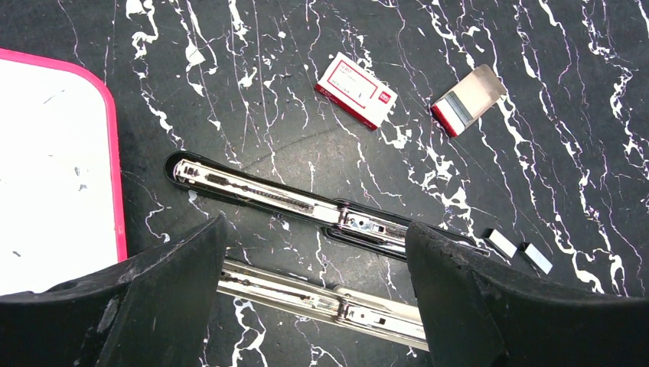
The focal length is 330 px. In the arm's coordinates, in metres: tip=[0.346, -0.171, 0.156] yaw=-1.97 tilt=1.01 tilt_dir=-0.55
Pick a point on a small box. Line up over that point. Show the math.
Small box: pixel (347, 84)
Where the gripper would land: (275, 225)
Offset right in the image ≈ 0.061 m
Offset up in the image ≈ 0.126 m
Image right, in the arm's axes = (cos(yaw), sin(yaw)) = (cos(-1.97), sin(-1.97)) = (-0.389, -0.921)
Image up, in the arm's axes = (-sin(yaw), cos(yaw)) = (0.921, -0.389)
Move = offset right · image right + offset up · image up = 0.061 · (-0.389, -0.921) + 0.126 · (0.921, -0.389) = (0.092, -0.105) m
Target = tip + move = (0.346, -0.171) + (0.092, -0.105) = (0.438, -0.276) m
Length of the move = √(0.092² + (-0.105)²) = 0.140 m
Lined up before moving (within 0.02 m)? 0.140 ≥ 0.02, so no
